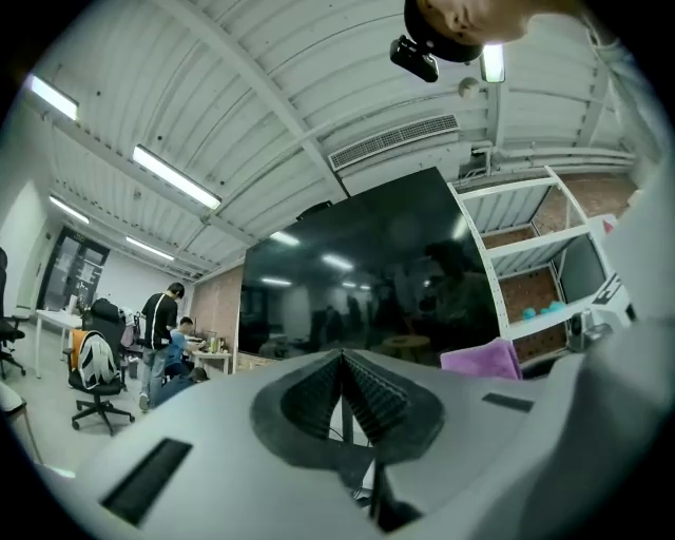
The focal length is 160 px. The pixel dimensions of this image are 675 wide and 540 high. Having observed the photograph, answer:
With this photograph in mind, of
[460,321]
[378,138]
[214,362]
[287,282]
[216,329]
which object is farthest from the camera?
[216,329]

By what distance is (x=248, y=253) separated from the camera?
3.388 feet

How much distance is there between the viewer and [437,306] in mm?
419

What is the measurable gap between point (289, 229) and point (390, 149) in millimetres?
1215

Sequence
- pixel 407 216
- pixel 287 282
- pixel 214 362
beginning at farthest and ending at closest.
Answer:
pixel 214 362 > pixel 287 282 > pixel 407 216

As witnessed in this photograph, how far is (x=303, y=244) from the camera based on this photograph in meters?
0.764

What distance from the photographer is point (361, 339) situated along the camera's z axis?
0.502 meters

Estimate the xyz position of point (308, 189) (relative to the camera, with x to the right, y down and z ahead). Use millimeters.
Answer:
(-369, -1071, 1934)

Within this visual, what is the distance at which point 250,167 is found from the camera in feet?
5.086

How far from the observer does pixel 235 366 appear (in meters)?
1.266

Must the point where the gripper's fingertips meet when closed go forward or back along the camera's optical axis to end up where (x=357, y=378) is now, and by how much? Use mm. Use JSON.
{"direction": "back", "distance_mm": 24}

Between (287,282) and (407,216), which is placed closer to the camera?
(407,216)

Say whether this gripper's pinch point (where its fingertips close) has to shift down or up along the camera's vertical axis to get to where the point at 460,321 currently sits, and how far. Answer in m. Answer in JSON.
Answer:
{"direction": "down", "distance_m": 0.089}

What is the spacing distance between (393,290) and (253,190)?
7.290 ft

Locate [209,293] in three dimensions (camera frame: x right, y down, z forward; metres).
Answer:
(-3.299, 0.589, 3.473)

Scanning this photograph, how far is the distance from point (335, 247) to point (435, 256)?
37.7 centimetres

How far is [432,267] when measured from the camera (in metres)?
0.452

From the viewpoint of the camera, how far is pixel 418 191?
54.0cm

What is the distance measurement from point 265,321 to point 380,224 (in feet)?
2.315

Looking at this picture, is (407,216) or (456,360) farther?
(407,216)

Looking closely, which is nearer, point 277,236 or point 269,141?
point 277,236

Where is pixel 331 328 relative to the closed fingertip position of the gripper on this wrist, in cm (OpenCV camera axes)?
(-2.6, 15.8, 45.4)

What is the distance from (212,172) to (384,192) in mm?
2157

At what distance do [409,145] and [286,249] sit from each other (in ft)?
4.698

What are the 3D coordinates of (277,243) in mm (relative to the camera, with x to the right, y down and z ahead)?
(-339, -161, 880)

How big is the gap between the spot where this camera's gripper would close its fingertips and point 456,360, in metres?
0.117

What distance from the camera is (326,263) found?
2.158 feet
